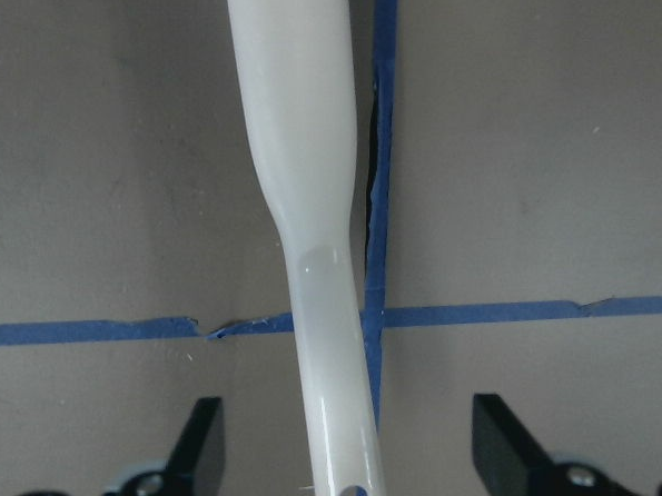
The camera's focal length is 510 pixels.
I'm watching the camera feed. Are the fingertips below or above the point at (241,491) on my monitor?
above
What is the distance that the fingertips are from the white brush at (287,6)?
about 130 mm
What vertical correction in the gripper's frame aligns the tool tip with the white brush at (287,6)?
up 128 mm
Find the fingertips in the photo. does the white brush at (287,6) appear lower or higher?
higher
